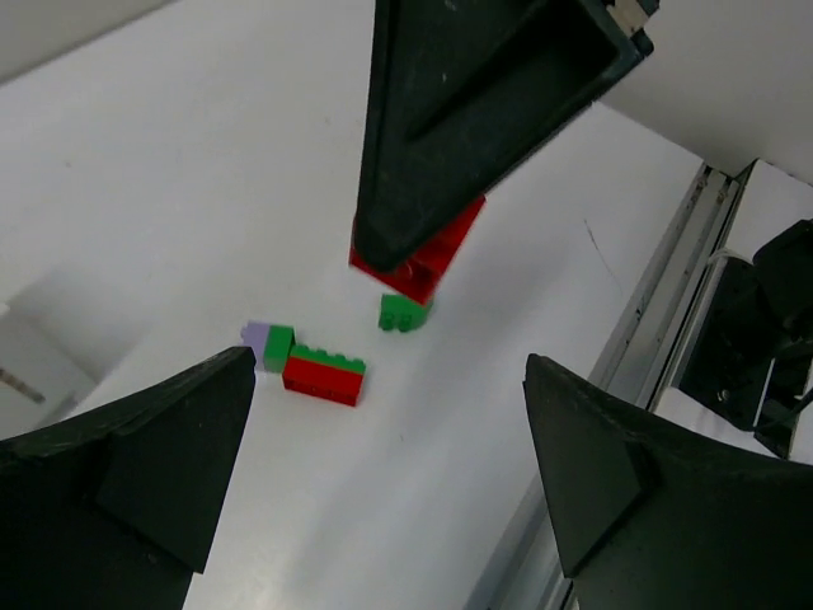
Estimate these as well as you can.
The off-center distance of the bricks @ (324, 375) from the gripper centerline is 6.1cm left.
